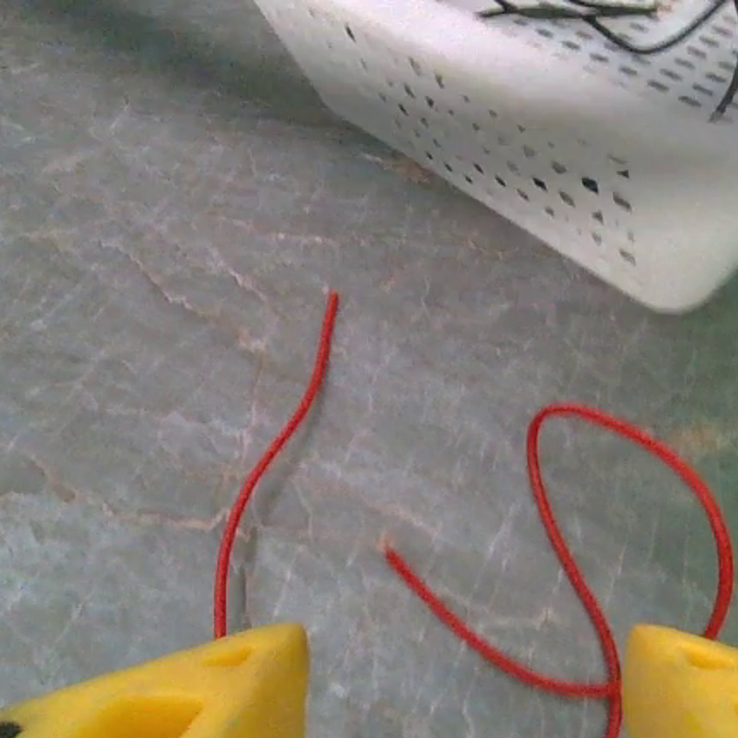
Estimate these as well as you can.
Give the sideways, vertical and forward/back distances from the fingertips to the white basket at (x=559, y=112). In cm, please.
1.9 cm to the right; 6.7 cm up; 8.4 cm forward
